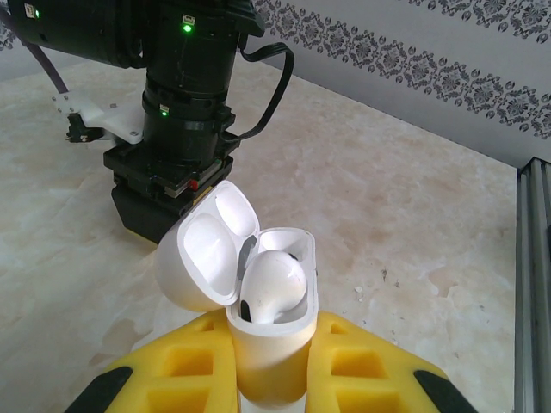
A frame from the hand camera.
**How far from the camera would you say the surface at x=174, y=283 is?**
7.1cm

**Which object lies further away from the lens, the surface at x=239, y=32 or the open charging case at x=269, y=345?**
The surface at x=239, y=32

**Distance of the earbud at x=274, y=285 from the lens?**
7.6cm

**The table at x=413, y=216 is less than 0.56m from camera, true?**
Yep

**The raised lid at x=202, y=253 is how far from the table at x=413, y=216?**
39.4cm

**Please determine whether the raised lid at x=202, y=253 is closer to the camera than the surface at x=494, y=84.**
Yep

